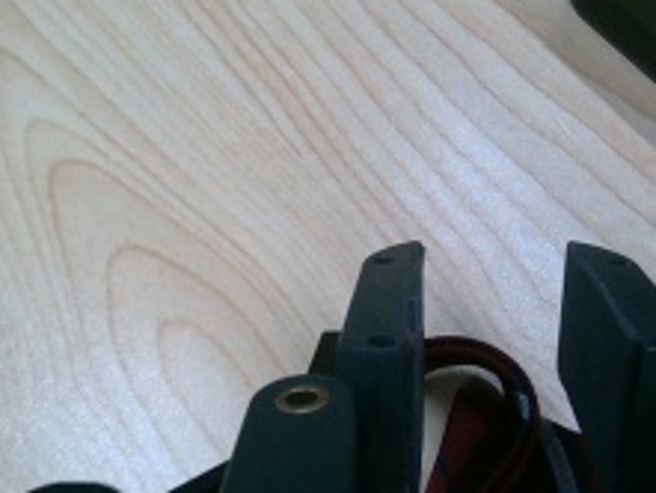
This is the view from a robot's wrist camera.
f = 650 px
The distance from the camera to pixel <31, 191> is sixteen centimetres.
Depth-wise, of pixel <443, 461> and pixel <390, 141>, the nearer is pixel <443, 461>.
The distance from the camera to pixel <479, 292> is thirteen centimetres.
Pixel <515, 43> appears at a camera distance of sixteen centimetres.
